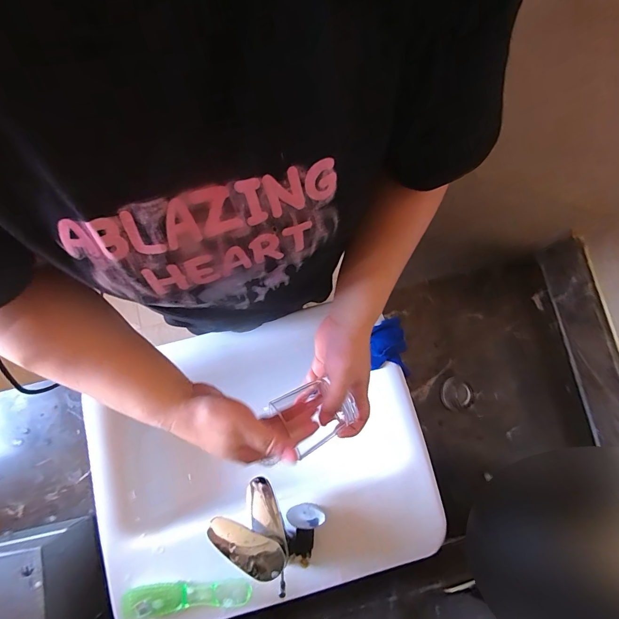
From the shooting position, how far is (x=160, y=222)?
0.219 m

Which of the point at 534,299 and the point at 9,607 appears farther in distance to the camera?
the point at 534,299

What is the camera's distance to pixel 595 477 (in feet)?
2.167

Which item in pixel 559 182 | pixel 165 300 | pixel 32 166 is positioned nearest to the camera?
pixel 32 166

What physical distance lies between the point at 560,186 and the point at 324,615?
77.9 cm

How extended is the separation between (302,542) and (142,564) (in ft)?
0.866

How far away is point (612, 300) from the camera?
62.8 centimetres

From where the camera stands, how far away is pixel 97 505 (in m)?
0.586

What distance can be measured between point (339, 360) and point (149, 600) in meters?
0.483

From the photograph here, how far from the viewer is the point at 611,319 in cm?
63.6

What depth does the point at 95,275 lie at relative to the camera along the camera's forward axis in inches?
9.74

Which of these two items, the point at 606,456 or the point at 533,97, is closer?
the point at 533,97

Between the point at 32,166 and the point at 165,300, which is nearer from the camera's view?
the point at 32,166

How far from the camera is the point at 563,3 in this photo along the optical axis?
38.0 centimetres

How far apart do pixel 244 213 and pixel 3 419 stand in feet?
2.613

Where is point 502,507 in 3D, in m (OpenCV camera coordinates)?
(0.357, 0.366, 0.661)

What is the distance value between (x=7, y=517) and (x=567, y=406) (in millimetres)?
1110

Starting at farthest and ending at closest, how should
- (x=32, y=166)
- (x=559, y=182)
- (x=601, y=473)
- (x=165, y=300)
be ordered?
(x=601, y=473) → (x=559, y=182) → (x=165, y=300) → (x=32, y=166)

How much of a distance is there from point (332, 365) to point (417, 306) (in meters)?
0.410

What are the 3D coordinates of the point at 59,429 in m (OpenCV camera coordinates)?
(-0.496, 0.237, 0.709)

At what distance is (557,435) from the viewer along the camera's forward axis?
0.728m

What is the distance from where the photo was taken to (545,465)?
70.3cm

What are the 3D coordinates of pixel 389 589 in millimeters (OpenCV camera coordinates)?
(129, 449, 574)
